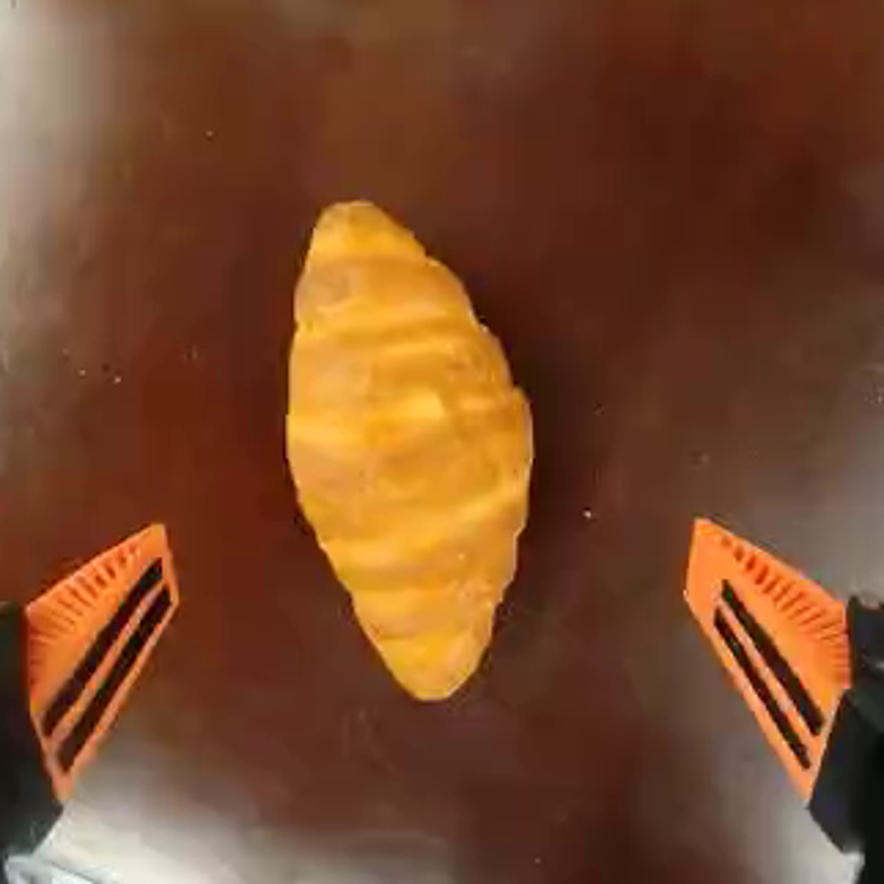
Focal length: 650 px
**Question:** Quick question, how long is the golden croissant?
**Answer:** About 132 millimeters

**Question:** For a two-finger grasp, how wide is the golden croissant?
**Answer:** About 66 millimeters

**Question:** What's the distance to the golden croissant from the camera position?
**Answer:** About 167 millimeters

